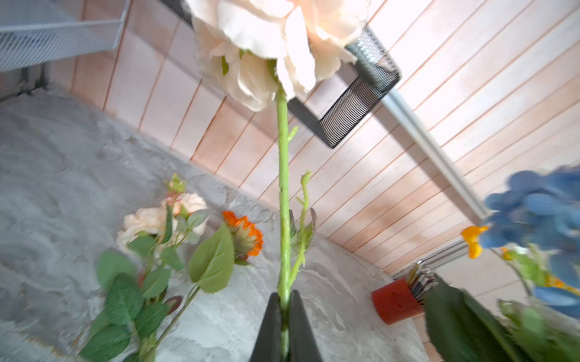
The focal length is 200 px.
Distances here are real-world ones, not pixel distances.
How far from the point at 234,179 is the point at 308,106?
25.5 cm

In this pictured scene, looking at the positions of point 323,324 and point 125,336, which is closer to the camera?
point 125,336

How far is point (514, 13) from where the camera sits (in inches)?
14.49

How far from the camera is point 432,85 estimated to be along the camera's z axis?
17.09 inches

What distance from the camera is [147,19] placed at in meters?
0.344

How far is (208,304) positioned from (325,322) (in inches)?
10.52

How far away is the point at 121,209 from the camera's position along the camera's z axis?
315 millimetres

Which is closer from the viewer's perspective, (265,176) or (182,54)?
(182,54)

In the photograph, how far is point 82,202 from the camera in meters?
0.288

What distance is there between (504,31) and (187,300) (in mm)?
704

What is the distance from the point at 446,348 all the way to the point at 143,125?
24.14 inches

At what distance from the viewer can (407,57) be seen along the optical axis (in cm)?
40.2

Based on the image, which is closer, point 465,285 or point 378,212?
point 378,212

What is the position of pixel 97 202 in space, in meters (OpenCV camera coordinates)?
(-0.275, 0.022, 0.299)

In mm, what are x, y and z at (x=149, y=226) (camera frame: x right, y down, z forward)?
(-180, 50, 273)

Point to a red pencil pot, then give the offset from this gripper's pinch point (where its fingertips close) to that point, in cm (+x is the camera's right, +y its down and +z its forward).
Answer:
(397, 301), offset (31.8, 24.8, 47.2)

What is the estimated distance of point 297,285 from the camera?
45.6cm

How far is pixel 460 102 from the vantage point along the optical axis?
18.05 inches
